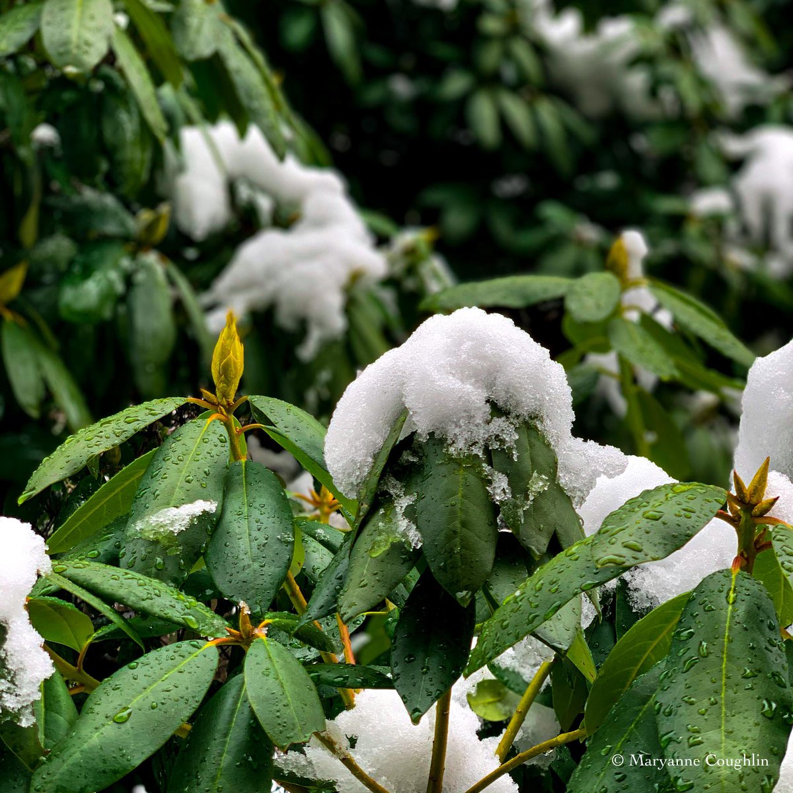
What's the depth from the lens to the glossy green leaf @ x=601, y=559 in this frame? approx. 0.647 m
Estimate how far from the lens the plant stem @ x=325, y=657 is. approx. 0.767 m
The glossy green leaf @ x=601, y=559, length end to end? approx. 0.130 m
